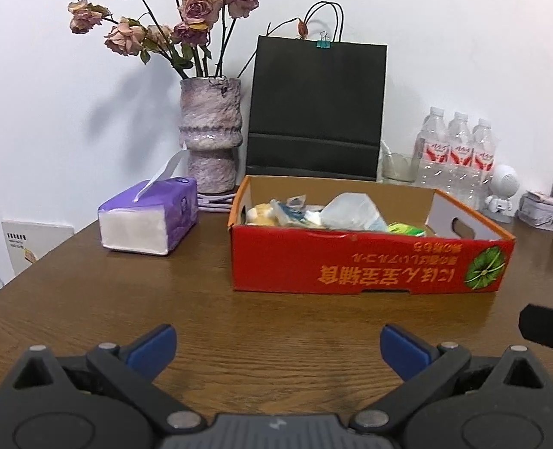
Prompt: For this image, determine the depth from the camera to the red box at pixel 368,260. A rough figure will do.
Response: Approximately 31cm

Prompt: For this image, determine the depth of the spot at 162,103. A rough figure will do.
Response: Approximately 72cm

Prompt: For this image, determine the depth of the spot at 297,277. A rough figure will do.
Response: Approximately 31cm

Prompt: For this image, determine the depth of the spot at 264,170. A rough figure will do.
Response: Approximately 63cm

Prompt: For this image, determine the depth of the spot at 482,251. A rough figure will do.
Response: Approximately 30cm

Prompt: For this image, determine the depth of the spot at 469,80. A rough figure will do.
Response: Approximately 61cm

